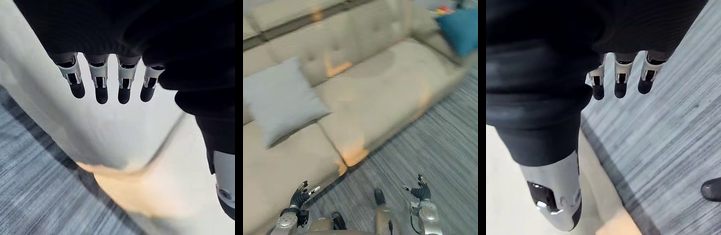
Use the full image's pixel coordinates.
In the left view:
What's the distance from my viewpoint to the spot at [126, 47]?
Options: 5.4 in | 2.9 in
2.9 in

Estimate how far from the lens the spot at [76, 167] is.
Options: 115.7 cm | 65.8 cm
65.8 cm

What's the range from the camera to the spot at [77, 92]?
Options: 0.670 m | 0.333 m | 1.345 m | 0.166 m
0.166 m

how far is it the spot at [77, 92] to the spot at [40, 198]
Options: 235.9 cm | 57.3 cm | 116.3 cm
57.3 cm

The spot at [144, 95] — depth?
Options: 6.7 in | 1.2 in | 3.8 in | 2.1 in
6.7 in

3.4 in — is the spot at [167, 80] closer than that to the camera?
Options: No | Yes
Yes

